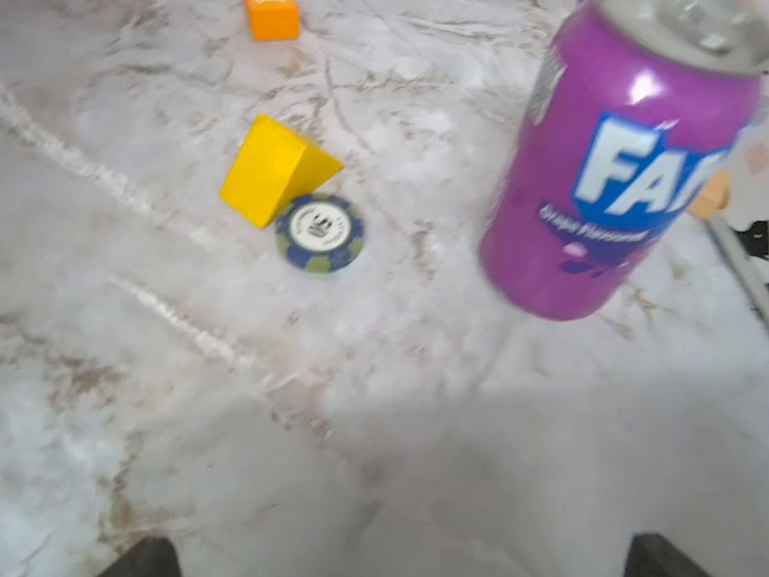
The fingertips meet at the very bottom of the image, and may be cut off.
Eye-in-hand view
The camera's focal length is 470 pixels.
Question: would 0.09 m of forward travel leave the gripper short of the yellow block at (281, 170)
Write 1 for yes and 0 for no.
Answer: 1

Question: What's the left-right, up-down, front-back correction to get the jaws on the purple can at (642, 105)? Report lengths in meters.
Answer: Right 0.063 m, up 0.072 m, forward 0.073 m

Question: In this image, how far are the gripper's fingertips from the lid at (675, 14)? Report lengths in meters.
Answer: Approximately 0.150 m

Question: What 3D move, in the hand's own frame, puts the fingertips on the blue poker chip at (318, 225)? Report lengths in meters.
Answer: Left 0.041 m, up 0.015 m, forward 0.142 m

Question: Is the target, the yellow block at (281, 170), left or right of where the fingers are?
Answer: Left

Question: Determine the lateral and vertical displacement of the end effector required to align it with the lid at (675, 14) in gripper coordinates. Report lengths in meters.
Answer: Right 0.075 m, up 0.093 m

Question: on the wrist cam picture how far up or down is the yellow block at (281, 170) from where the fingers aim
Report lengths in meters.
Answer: Up 0.037 m

